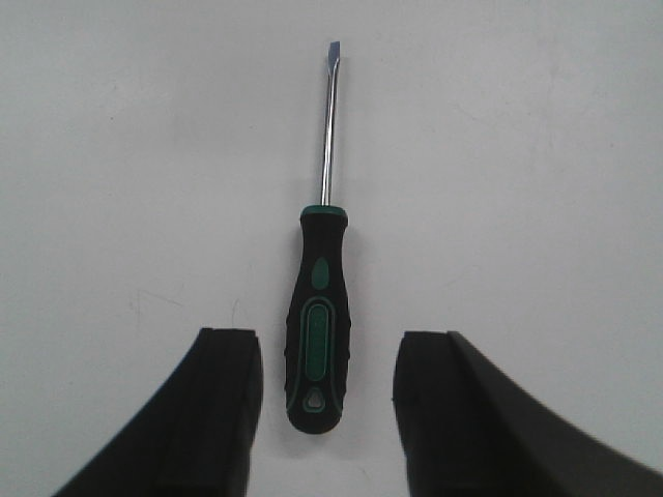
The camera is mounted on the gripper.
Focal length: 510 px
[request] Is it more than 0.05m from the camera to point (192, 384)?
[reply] yes
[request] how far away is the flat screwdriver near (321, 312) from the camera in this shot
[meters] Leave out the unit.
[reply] 0.242
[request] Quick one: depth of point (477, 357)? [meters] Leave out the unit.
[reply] 0.098
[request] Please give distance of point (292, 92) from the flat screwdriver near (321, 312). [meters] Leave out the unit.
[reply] 0.135
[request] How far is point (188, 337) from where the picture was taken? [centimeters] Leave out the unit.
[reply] 26.9
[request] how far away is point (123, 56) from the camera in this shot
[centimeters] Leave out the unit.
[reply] 30.9
